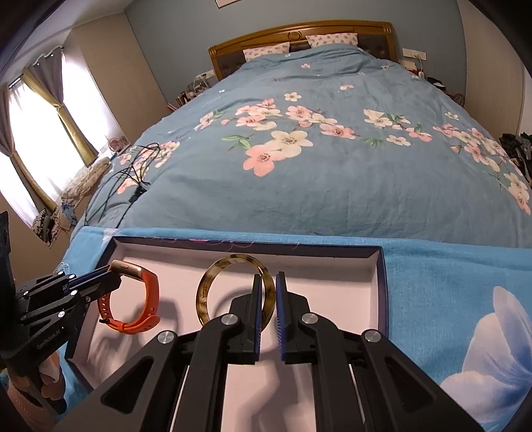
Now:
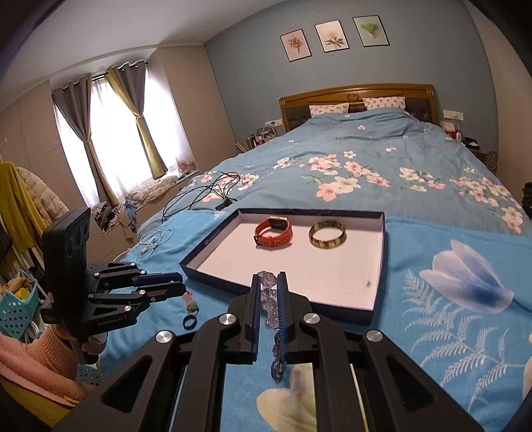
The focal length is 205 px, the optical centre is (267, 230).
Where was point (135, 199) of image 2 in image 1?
[71, 196]
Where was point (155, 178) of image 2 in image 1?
[87, 166]
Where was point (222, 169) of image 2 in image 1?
[143, 141]
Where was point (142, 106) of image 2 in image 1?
[62, 95]
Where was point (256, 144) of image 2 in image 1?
[187, 100]
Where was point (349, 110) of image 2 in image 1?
[290, 50]
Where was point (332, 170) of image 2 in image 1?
[268, 122]
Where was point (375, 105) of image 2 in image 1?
[321, 42]
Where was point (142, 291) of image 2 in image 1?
moved
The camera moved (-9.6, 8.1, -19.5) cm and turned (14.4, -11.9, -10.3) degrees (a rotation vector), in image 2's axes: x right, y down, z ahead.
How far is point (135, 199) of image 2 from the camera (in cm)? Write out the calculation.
Same point in image 1: (71, 196)
Lens distortion: too large to triangulate
Depth by eye: about 193.6 cm
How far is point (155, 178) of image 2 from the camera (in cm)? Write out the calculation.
Same point in image 1: (87, 166)
Lens distortion: too large to triangulate
Depth by eye: about 232.7 cm
